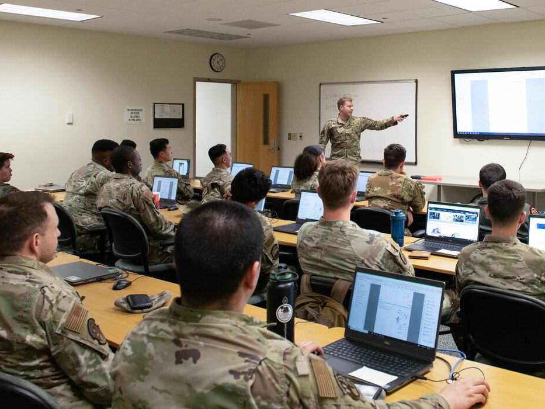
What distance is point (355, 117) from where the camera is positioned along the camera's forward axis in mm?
8063

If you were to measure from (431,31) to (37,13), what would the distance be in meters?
5.16

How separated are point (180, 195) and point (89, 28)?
3485 mm

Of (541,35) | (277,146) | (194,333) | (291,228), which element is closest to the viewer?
(194,333)

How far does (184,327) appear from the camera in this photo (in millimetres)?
1257

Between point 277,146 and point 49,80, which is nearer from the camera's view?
point 49,80

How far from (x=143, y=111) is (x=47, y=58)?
65.2 inches

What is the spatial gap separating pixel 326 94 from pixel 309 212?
5.09 m

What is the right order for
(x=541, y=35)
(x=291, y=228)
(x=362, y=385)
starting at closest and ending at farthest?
1. (x=362, y=385)
2. (x=291, y=228)
3. (x=541, y=35)

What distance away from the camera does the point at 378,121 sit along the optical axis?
25.7 feet

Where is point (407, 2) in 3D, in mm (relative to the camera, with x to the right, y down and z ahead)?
(1431, -2146, 6201)

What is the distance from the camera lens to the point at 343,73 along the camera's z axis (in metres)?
9.20

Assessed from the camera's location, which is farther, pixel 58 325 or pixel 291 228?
pixel 291 228

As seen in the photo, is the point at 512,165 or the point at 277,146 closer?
the point at 512,165

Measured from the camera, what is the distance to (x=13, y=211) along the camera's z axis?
200cm

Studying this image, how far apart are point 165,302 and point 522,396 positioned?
151 centimetres

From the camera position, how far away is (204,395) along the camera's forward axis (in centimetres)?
120

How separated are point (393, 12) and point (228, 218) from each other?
6.11m

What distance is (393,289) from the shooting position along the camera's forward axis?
1983mm

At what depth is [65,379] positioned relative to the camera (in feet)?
6.04

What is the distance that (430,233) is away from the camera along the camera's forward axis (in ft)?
13.1

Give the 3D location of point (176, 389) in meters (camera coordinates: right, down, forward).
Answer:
(-0.20, 0.38, 1.23)

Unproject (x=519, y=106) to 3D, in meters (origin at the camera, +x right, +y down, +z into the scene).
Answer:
(3.10, -1.24, 7.31)
